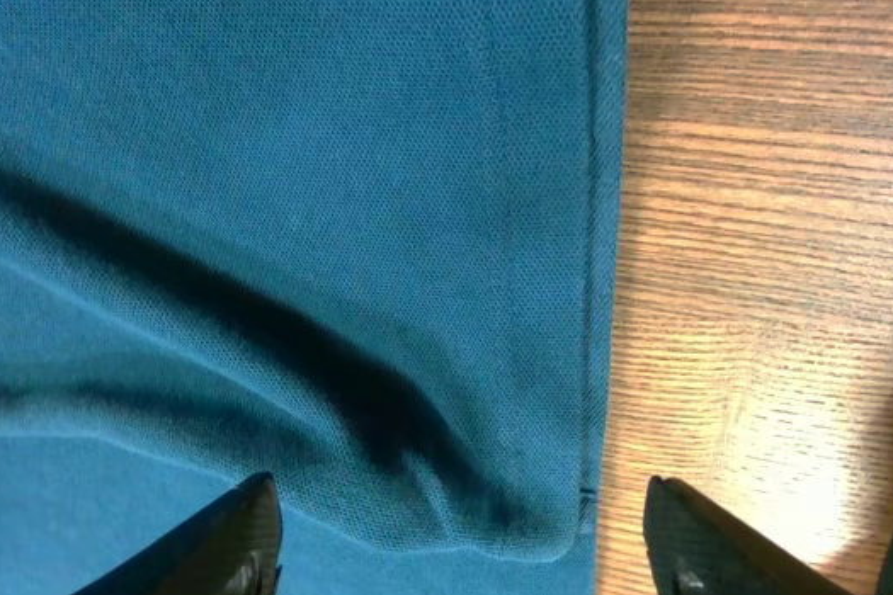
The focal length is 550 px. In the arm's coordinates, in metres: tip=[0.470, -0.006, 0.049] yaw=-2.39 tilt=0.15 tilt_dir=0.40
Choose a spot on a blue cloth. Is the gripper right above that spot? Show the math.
Blue cloth: at (278, 192)
Going straight down, the gripper lands at: (504, 356)
Offset right in the picture ≈ -0.059 m
Offset up in the picture ≈ 0.040 m
Picture right, in the arm's axes = (cos(yaw), sin(yaw)) = (cos(-2.39), sin(-2.39)) = (-0.731, -0.683)
Picture up, in the arm's axes = (-sin(yaw), cos(yaw)) = (0.683, -0.731)
Move = offset right × picture right + offset up × picture up = -0.059 × (-0.731, -0.683) + 0.040 × (0.683, -0.731) = (0.070, 0.011) m
Target = tip + move = (0.470, -0.006) + (0.070, 0.011) = (0.540, 0.005) m
Length of the move = √(0.070² + 0.011²) = 0.071 m
Lined up (within 0.02 m)? 0.071 ≥ 0.02, so no
